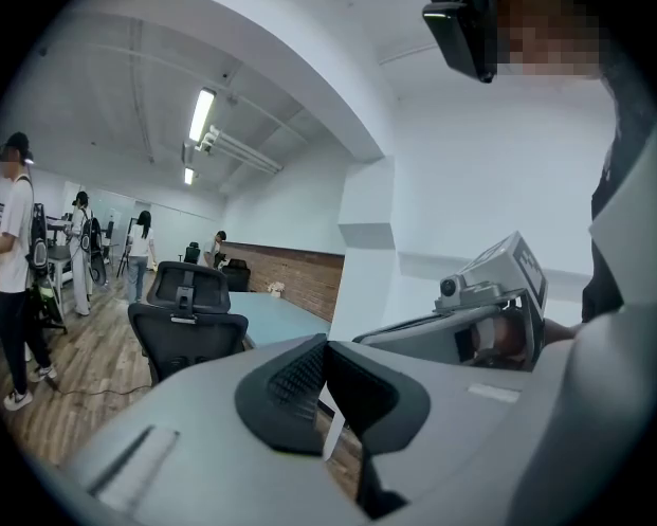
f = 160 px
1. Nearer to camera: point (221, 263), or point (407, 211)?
point (407, 211)
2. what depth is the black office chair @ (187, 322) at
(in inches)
19.1
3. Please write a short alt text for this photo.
A fisheye view of a bright indoor workspace with gripper jaws in the foreground and several people in the background.
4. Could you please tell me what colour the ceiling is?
The ceiling is white.
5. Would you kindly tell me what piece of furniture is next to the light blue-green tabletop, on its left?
A black office chair.
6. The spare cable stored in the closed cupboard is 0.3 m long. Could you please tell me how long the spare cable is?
0.3 m
